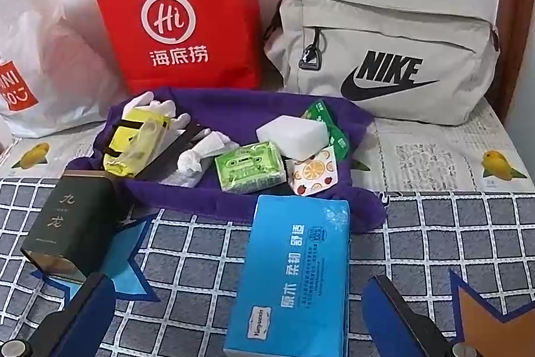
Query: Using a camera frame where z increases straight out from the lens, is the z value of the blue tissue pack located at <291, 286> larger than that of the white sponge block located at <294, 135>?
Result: no
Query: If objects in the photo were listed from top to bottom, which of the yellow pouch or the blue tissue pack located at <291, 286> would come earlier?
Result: the yellow pouch
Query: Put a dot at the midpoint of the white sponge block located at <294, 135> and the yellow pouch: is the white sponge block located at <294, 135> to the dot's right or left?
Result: right
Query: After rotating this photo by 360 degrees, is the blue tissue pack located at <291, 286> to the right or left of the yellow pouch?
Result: right
